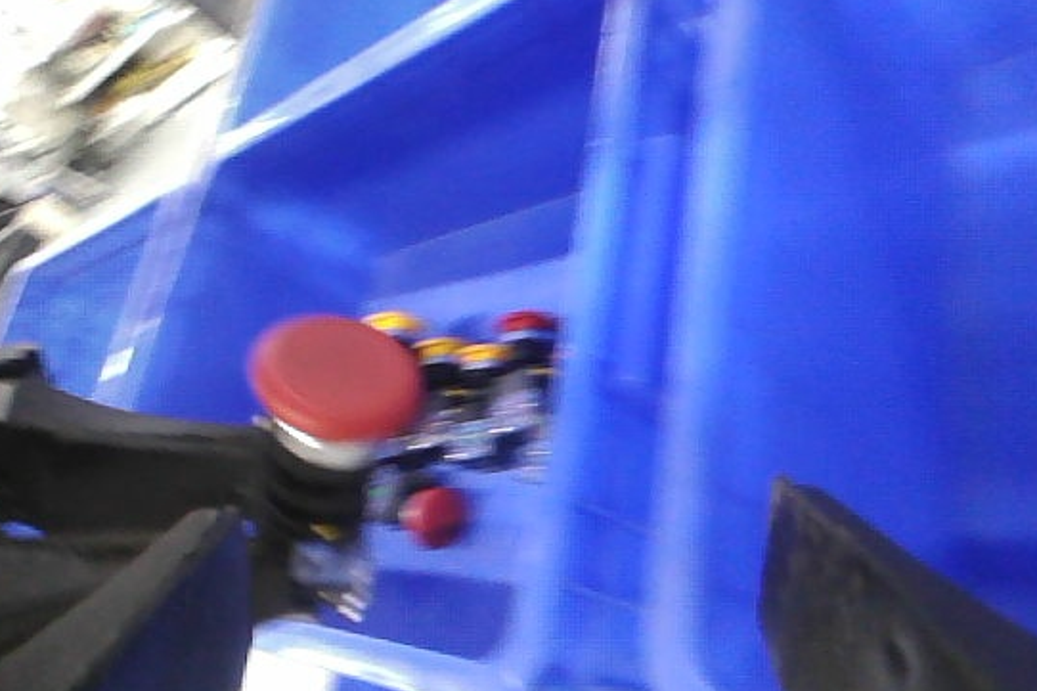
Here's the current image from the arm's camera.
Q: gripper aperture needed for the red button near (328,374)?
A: About 3.7 centimeters.
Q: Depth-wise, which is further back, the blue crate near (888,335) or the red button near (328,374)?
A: The blue crate.
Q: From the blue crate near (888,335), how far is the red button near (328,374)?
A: About 23.8 centimeters.
